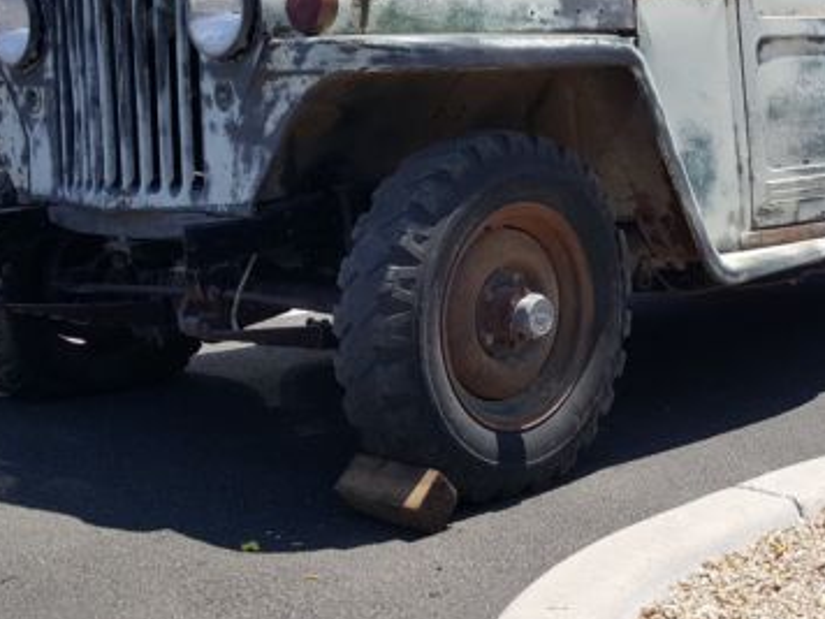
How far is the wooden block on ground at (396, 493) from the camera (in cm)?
352.7
